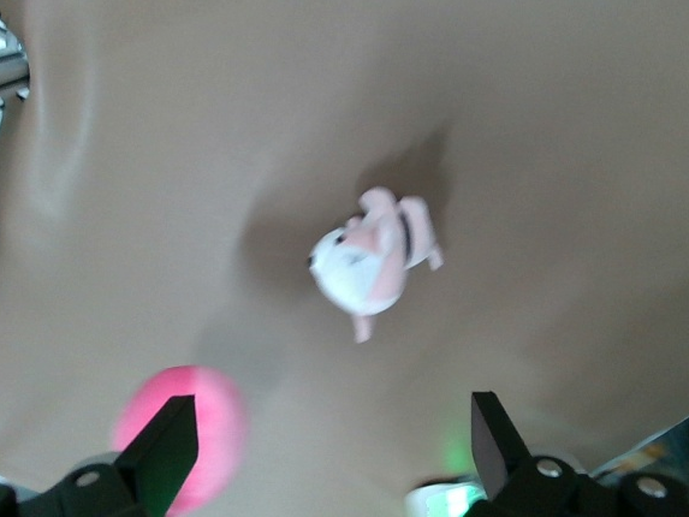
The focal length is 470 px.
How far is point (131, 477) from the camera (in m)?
0.114
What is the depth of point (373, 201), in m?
0.613
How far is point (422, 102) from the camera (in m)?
0.569
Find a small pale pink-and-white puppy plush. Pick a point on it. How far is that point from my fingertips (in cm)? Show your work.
Where the fingertips would meet: at (334, 399), depth ≈ 16.4 cm
Small pale pink-and-white puppy plush: at (360, 261), depth ≈ 51.7 cm
Ahead = object depth - fingertip depth = 51.7 - 16.4 = 35.3 cm
Right of the fingertips ≈ 0.6 cm
Down from the fingertips ≈ -2.5 cm
Straight-line distance = √(ahead² + right² + down²) = √(35.3² + 0.6² + (-2.5)²) = 35.4 cm
